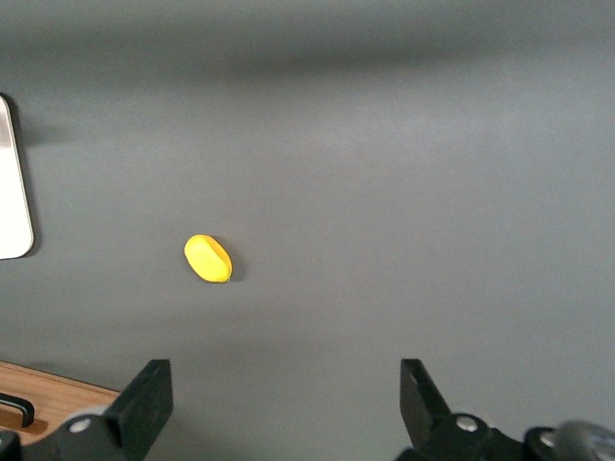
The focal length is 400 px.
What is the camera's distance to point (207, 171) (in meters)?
0.59

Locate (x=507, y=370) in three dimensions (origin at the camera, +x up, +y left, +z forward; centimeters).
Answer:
(-22.2, -31.7, 63.8)

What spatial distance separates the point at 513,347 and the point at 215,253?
0.48m

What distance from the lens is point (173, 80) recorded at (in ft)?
1.87

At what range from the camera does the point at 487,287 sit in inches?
24.02

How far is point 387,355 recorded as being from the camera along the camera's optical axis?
638 mm

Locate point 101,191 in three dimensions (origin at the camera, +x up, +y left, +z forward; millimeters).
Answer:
(59, 307, 598)

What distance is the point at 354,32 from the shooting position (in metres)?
0.56

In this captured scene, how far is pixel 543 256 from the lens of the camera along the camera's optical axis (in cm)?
60.0

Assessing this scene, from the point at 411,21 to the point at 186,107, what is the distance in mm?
337

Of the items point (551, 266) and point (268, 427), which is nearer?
point (551, 266)

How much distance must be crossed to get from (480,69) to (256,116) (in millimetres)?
320

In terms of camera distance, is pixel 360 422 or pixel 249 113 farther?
pixel 360 422

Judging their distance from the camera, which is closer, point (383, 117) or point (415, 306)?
point (383, 117)

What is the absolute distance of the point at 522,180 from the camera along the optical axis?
58.1 centimetres

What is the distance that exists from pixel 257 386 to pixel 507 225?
1.506 feet

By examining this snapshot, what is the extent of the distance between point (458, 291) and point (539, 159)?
0.729 ft

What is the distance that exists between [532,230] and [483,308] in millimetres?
137

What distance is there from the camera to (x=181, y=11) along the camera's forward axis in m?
0.55

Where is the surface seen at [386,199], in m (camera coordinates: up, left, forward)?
(0.046, -0.117, 0.590)

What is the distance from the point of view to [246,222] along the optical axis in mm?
601
